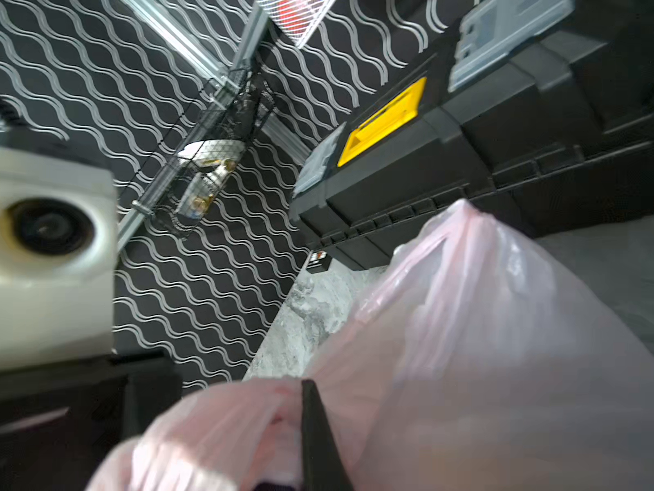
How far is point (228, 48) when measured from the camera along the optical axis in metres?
0.586

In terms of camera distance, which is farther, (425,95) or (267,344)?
(267,344)

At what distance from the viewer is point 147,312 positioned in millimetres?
578

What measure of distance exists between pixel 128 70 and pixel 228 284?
50.2cm

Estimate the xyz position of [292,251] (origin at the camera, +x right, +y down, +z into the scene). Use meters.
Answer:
(-0.105, 0.014, 0.779)

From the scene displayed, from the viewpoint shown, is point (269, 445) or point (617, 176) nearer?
point (269, 445)

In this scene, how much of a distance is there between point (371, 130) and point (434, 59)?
0.094 metres

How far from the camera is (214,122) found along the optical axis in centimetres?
63.5

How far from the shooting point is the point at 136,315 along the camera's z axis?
1.860 feet

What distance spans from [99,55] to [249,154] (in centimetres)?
36.0

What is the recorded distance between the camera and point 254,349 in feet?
2.350

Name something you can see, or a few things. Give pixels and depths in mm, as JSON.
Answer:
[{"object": "pink handle strip", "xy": [274, 408], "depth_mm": 80}]

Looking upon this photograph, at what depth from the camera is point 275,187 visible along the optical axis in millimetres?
755

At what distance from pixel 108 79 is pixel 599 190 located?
0.799 metres

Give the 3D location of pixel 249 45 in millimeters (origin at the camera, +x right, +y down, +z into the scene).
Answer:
(-153, -361, 512)

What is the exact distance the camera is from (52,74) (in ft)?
1.585

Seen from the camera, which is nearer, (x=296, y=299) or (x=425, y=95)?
(x=425, y=95)

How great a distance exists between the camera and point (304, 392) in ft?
0.283
